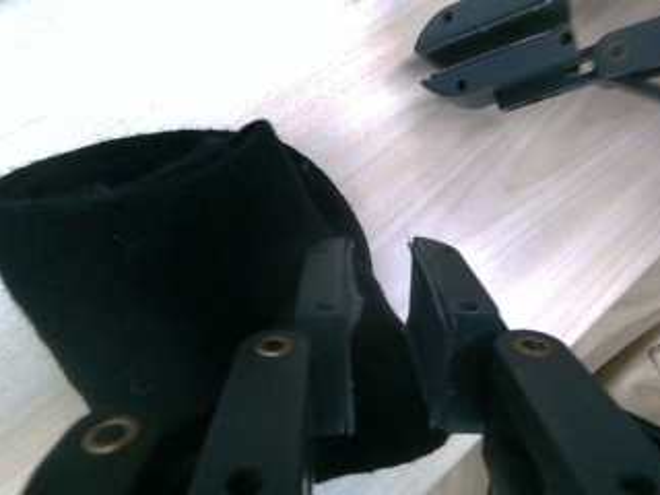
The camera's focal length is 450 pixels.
The point at (104,137) is less than 250mm from camera, true?
=> yes
The point at (19,324) is less than 50mm from camera, true?
=> no
The point at (632,248) is less than 100mm from camera, true?
=> no
The point at (636,326) is less than 450mm from camera, true?
=> yes
The point at (491,211) is less than 300mm from camera, true?
=> yes
The point at (83,108) is less than 210mm from camera, true?
=> yes
